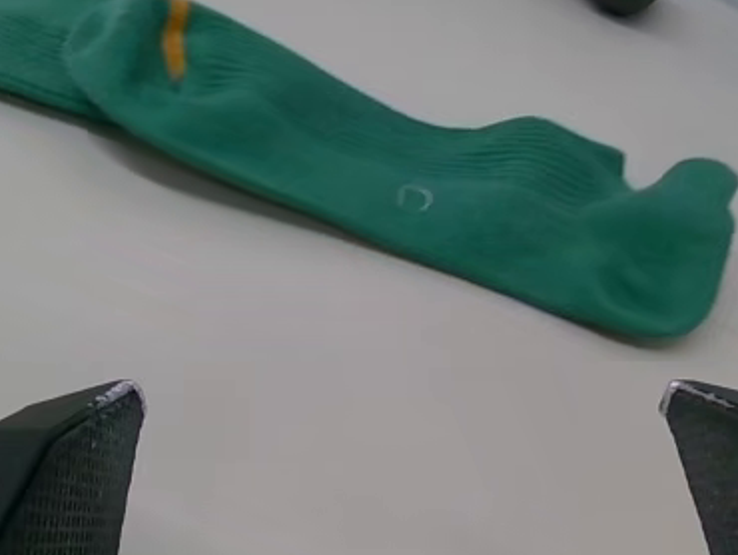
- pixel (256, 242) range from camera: 0.223 m
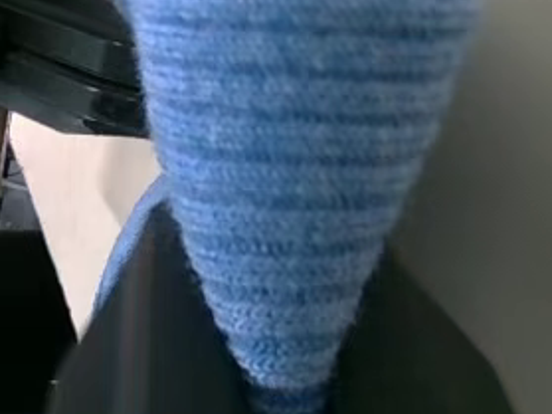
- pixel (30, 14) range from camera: 0.154 m
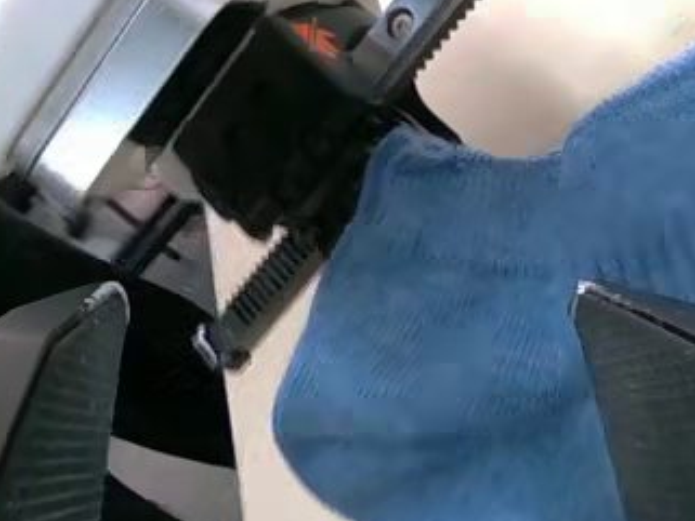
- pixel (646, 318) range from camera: 0.088 m
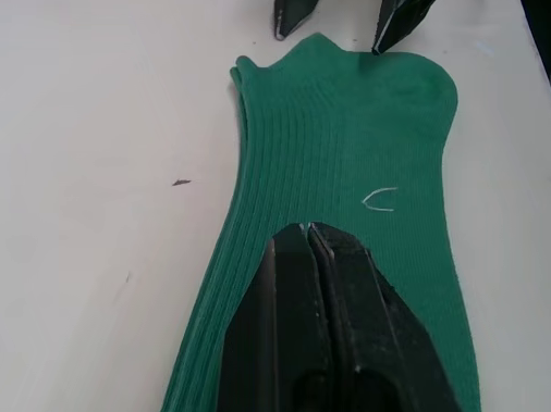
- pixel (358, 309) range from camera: 0.064 m
